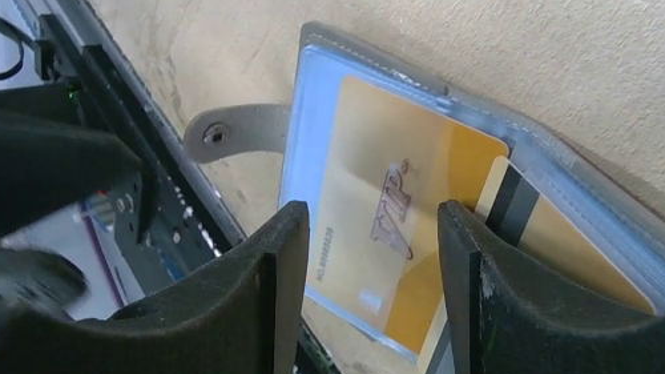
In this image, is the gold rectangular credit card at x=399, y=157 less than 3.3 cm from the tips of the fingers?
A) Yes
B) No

A

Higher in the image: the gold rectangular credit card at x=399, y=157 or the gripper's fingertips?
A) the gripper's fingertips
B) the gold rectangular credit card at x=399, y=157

B

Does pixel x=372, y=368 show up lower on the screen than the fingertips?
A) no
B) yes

B

